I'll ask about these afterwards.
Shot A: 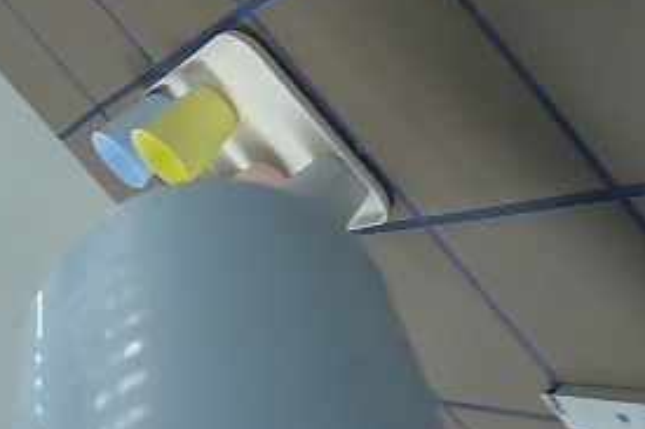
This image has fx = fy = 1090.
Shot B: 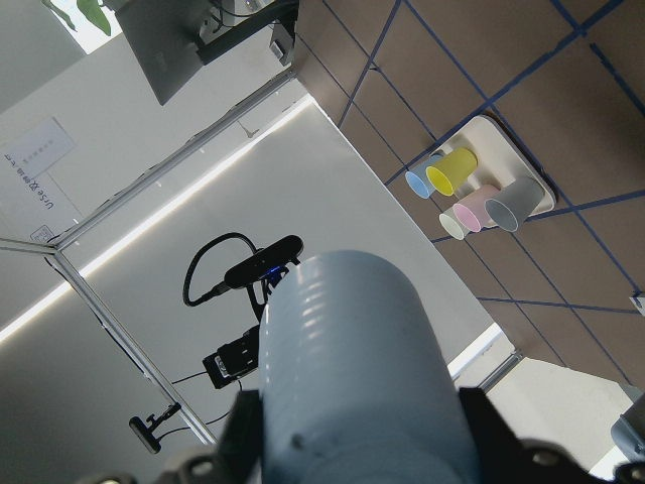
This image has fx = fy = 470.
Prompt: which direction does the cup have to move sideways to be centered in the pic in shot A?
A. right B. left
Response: A

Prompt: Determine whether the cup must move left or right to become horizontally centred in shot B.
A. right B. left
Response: B

